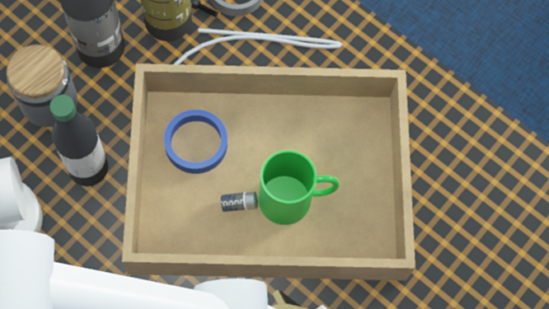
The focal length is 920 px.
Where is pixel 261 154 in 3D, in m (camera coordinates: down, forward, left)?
(0.000, 1.392, 0.019)

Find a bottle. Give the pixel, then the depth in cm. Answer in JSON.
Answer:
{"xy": [89, 6], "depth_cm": 126.1}

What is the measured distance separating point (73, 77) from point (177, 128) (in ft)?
0.613

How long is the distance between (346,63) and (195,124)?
0.851 ft

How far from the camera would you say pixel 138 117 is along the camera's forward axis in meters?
1.328

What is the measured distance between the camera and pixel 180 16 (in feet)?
4.598

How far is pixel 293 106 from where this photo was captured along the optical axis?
1.423m

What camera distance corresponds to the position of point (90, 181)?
1348 mm

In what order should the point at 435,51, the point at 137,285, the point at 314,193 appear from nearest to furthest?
the point at 137,285
the point at 314,193
the point at 435,51

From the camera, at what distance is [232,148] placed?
1.394 meters

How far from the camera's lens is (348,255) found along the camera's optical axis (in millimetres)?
1342

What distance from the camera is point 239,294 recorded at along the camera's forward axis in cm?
96.1

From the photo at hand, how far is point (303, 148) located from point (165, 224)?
23.8 centimetres

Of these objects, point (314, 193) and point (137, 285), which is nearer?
point (137, 285)

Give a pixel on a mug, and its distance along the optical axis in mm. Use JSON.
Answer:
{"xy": [290, 184], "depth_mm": 1373}

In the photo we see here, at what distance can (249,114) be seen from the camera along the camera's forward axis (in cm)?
141.5

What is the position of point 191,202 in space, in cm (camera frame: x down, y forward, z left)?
(7.1, 136.1, 12.3)

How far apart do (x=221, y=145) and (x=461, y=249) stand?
0.383m
